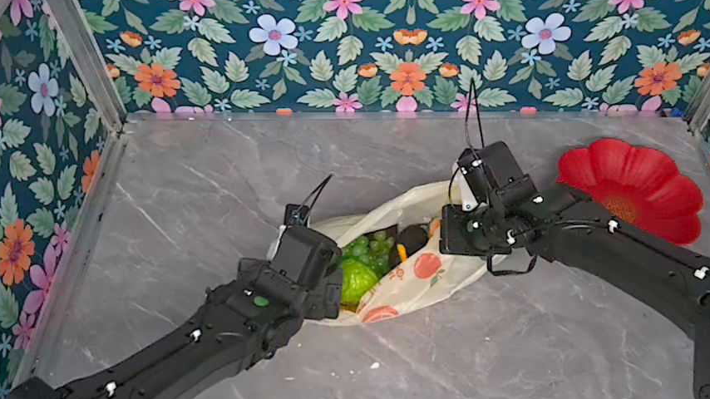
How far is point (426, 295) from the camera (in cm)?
87.8
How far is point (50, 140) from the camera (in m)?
1.05
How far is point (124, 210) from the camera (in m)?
1.10
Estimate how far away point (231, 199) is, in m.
1.11
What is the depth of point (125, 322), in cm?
95.7
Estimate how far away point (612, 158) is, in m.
1.13
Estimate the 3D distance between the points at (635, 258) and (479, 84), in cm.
69.9
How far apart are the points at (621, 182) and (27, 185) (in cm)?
103.2
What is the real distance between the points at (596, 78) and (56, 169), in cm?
102.4
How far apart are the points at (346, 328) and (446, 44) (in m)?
0.55
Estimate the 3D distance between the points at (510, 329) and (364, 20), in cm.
59.0
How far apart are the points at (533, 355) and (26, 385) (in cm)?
69.2
